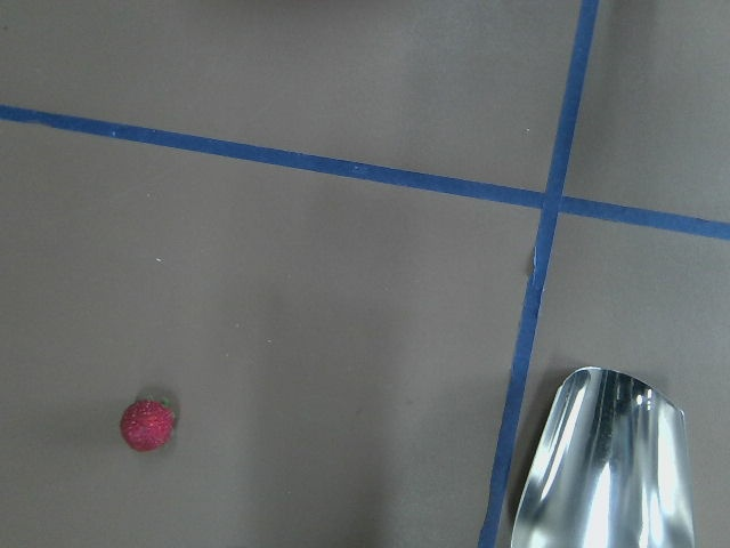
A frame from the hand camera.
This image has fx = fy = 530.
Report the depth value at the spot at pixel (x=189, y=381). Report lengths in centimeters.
35.1
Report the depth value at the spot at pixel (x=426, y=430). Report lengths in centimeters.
33.6
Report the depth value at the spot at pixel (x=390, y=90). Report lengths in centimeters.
33.9
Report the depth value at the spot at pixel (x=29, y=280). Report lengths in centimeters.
36.1
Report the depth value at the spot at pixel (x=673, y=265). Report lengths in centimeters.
32.2
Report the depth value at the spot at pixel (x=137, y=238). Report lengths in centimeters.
35.4
